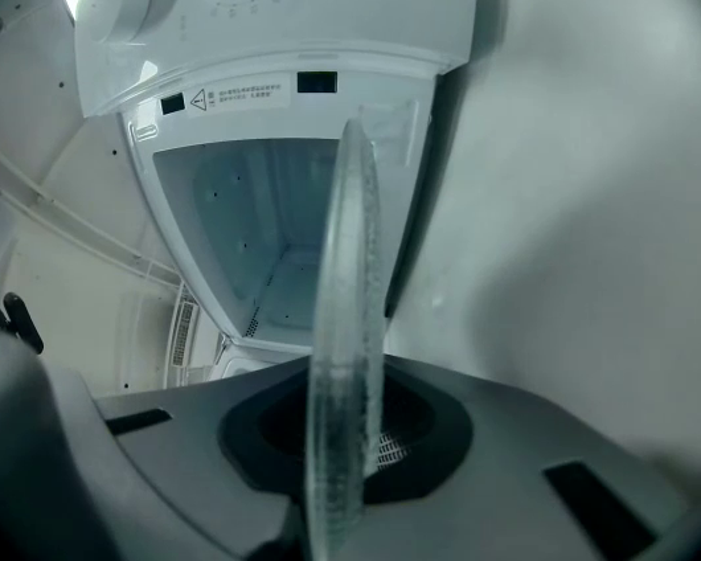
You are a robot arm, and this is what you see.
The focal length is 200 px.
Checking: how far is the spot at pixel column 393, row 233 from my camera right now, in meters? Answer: I'd say 0.142 m.
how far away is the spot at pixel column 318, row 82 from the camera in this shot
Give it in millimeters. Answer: Looks like 74 mm.
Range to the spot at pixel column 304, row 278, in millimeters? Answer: 416 mm.
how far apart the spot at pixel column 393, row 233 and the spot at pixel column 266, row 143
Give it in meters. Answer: Roughly 0.300 m in a straight line.
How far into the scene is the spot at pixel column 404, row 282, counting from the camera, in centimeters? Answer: 20.0 cm.
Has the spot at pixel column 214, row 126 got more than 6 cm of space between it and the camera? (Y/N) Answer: Y
